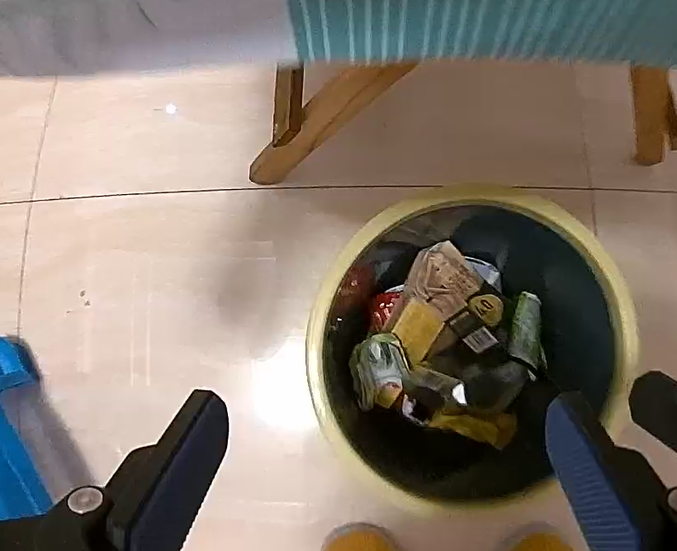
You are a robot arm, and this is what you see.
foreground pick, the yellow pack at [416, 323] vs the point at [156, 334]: the yellow pack at [416, 323]
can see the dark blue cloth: no
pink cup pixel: no pink cup in view
